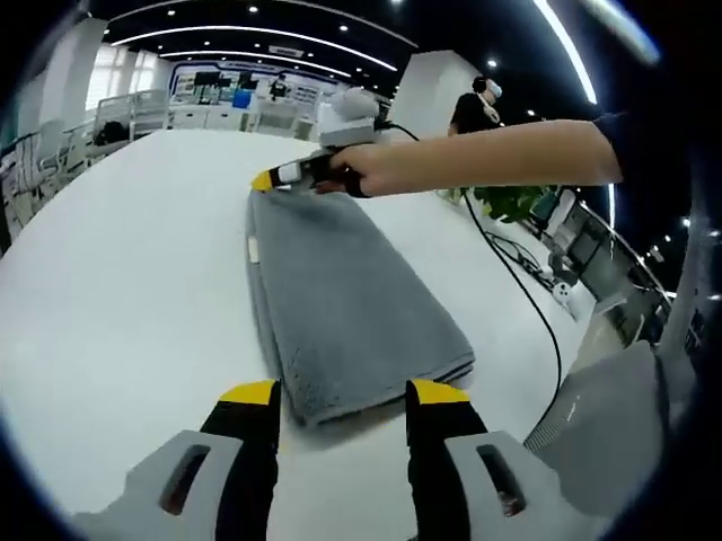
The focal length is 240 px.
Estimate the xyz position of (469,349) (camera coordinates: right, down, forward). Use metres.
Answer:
(0.114, 0.075, 0.207)

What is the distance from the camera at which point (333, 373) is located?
0.147m

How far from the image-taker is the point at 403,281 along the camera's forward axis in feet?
0.861

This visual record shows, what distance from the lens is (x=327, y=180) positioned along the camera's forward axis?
0.290 metres

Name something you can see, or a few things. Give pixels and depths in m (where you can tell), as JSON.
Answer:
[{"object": "grey towel", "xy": [344, 304], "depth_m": 0.204}, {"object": "white tabletop", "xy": [124, 282]}]

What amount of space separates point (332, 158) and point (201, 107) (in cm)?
267.3

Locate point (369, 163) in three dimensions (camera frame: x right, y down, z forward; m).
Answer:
(0.016, -0.116, 0.233)

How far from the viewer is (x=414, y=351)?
0.609ft

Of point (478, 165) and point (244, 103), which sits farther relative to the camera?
point (244, 103)

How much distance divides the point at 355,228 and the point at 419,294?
0.440 ft

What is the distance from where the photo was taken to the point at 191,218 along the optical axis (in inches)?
10.08

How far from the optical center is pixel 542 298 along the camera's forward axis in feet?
1.553

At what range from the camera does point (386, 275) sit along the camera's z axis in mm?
260

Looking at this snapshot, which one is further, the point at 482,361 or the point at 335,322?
the point at 482,361

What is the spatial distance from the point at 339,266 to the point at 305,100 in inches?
250.42

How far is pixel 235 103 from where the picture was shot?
7.679 feet

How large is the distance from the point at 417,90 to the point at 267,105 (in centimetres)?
228.7

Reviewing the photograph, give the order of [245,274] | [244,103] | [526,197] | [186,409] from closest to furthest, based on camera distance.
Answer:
[186,409] < [245,274] < [526,197] < [244,103]
